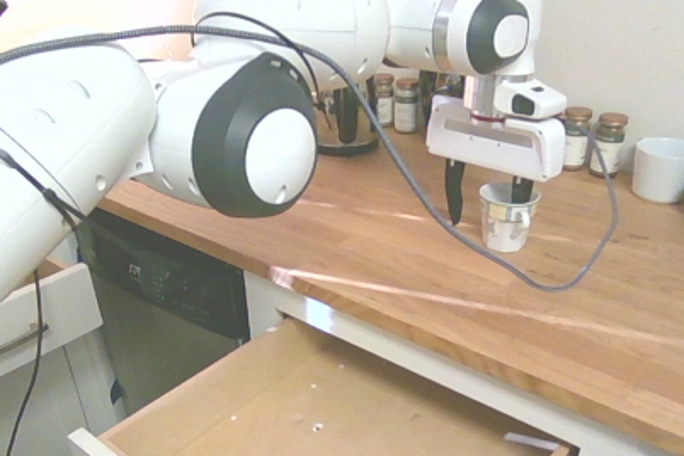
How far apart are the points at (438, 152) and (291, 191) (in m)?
0.499
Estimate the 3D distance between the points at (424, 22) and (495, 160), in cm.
21.2
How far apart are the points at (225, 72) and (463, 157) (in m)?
0.506
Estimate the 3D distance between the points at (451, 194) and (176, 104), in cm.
55.9
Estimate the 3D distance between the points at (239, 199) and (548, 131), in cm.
48.7
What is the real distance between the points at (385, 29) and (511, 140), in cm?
32.6
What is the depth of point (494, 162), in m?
0.879
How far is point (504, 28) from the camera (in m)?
0.729
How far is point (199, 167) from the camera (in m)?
0.463
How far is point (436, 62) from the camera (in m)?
0.765
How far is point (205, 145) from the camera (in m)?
0.454
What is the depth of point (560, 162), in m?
0.836
